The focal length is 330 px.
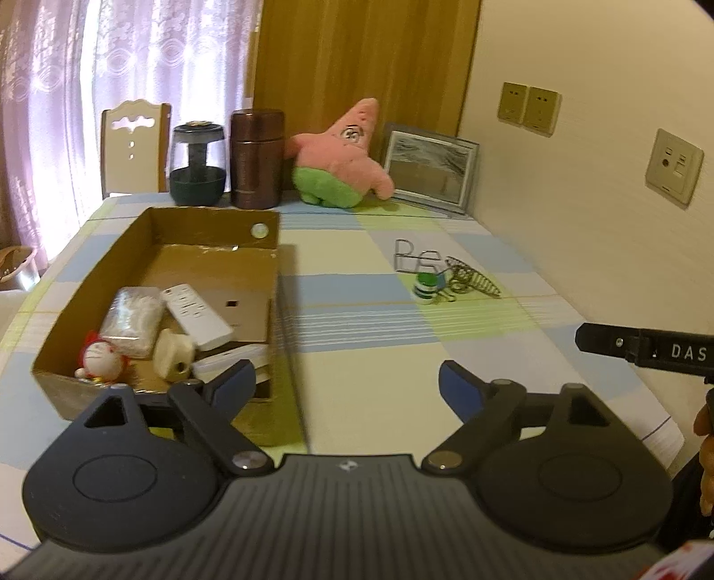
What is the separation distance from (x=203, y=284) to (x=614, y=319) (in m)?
0.61

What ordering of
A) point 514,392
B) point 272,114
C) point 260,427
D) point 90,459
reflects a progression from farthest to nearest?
point 272,114 → point 260,427 → point 514,392 → point 90,459

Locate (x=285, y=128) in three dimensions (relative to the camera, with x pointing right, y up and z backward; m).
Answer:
(-0.134, 0.332, -0.653)

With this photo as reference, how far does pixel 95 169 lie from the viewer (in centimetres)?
117.0

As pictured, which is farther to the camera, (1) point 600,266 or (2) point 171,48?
(2) point 171,48

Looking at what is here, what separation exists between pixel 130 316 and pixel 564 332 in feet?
1.85

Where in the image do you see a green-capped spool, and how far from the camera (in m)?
(426, 287), 0.424 m

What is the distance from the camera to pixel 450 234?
642 mm

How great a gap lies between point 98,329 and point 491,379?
1.442 ft

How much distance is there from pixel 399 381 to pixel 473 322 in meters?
0.15

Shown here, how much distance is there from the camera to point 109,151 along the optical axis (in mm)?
1050

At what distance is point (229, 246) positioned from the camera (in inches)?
19.39

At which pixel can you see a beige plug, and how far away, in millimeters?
(174, 357), 253 millimeters

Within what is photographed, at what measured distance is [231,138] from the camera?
0.57 meters

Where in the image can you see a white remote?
[196, 316]

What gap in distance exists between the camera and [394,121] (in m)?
0.71

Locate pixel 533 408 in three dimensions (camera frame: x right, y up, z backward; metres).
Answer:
(0.053, -0.036, -0.080)

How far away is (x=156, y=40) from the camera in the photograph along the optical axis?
970 mm

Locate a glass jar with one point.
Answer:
(196, 163)

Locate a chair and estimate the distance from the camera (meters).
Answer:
(134,147), 1.040 meters

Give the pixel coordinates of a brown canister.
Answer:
(257, 158)

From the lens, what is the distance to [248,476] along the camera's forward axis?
0.182 feet

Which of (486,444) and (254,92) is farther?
(254,92)
